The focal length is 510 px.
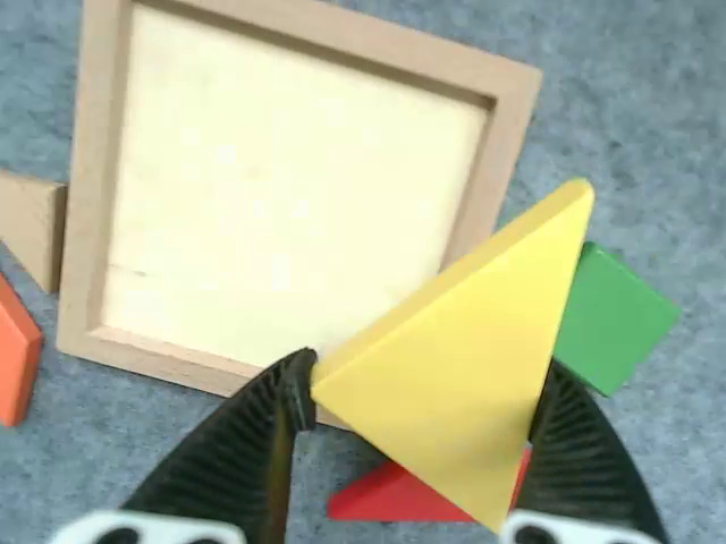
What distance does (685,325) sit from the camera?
0.539 feet

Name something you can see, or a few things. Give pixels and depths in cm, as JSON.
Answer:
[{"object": "square wooden tray", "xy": [95, 170], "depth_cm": 14.7}, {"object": "green square", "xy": [613, 322], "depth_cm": 15.3}, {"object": "yellow triangle", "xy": [464, 362], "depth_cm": 10.6}]

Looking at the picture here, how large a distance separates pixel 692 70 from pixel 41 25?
18.5 centimetres

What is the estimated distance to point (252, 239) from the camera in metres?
0.158

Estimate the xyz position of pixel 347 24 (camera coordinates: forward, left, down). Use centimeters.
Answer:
(13.5, 0.7, -6.5)

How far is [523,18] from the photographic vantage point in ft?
0.464

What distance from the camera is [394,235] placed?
0.156 m

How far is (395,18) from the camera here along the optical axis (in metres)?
0.142

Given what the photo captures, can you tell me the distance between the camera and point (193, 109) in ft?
0.486

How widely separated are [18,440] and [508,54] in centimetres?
20.9

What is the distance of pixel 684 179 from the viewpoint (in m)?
0.152

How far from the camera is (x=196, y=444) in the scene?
89 millimetres

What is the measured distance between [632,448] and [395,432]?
0.106m

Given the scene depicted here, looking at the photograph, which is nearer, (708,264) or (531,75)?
(531,75)

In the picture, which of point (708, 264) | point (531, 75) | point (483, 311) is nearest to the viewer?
point (483, 311)

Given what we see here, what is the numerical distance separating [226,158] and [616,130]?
0.114m

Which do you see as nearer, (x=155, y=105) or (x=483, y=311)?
(x=483, y=311)

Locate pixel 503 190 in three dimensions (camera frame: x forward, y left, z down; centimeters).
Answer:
(14.5, -3.6, -2.3)
